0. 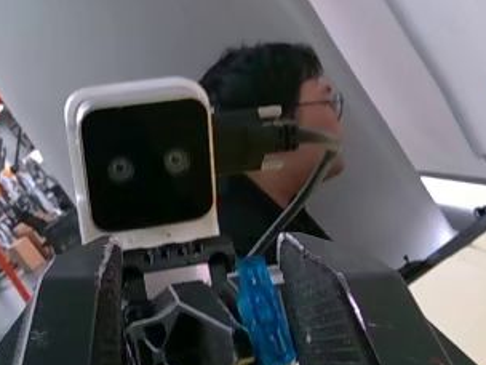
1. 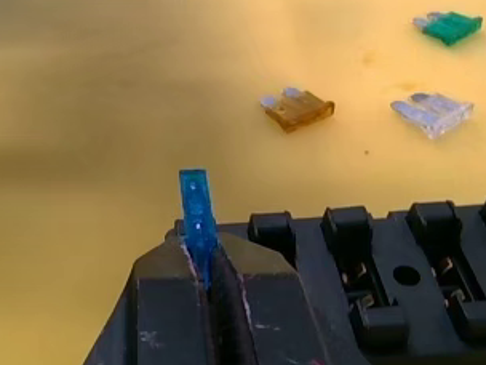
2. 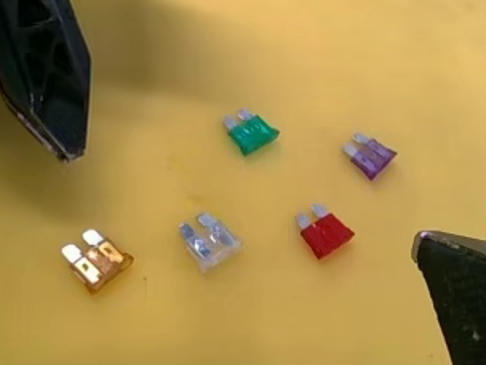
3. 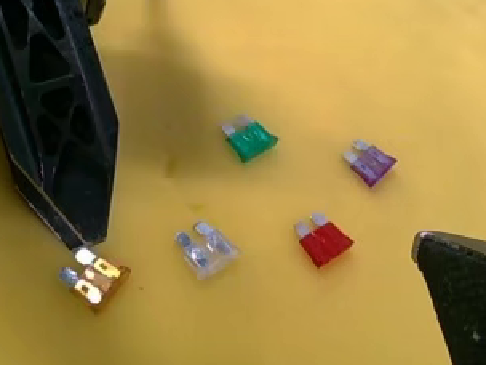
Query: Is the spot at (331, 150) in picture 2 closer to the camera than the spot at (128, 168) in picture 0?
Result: nope
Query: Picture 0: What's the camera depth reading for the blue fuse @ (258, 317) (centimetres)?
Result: 10
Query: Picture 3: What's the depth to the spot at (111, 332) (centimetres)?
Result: 20
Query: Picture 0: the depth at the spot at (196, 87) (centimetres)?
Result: 20
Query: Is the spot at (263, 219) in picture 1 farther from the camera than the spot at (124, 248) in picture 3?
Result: nope
